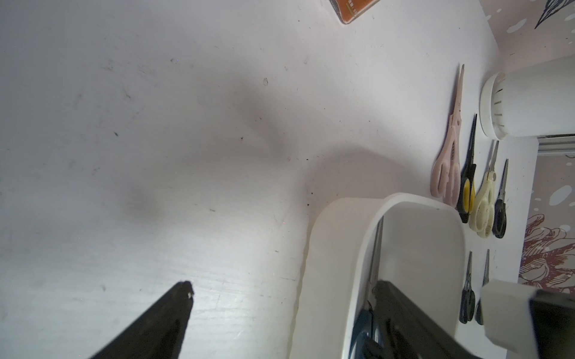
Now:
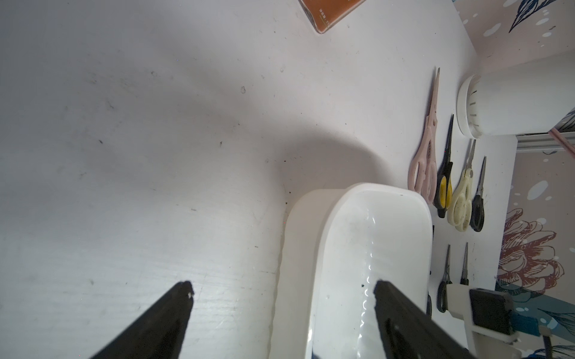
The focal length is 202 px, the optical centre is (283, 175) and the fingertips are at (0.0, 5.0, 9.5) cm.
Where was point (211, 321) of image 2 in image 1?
[229, 331]
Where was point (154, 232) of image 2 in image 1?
[169, 234]
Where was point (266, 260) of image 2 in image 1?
[286, 266]
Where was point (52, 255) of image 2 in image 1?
[61, 258]
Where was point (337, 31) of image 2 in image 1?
[362, 22]
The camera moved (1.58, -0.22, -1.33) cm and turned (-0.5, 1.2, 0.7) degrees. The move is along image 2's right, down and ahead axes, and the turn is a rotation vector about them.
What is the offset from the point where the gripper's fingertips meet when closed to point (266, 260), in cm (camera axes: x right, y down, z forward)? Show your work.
In image 1: (286, 266)
Lens distortion: small
With the camera's turn undone = (286, 266) rotated by (0.5, -1.2, -0.7) degrees = (283, 264)
Parallax in x = 283 - 266 = 17 px
Pixels from centre = 283 - 283 = 0 px
Depth = (focal length * move right - pixels from centre * move ahead) / parallax = (202 * 1.58 - 0 * (-1.33)) / 17 = (319.16 - 0) / 17 = 319.16 / 17 = 18.8 cm
Right of the camera ≈ -1.6 cm
Down from the camera ≈ 7.4 cm
Offset = (right, down, depth) - fingertips = (-1.6, 7.4, 18.8) - (0.0, 5.0, 9.5) = (-1.6, 2.4, 9.3) cm
Between the fingers? no
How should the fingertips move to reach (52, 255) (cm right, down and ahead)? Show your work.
In image 1: (61, 258)
Lens distortion: small
With the camera's turn undone = (61, 258) rotated by (0.5, -1.2, -0.7) degrees = (53, 261)
Parallax in y = 261 - 255 = 6 px, too small to triangulate
Depth ≈ 11.7 cm
Right of the camera ≈ -13.4 cm
Down from the camera ≈ 4.4 cm
Offset = (right, down, depth) - fingertips = (-13.4, 4.4, 11.7) - (0.0, 5.0, 9.5) = (-13.4, -0.6, 2.2) cm
Between the fingers? no
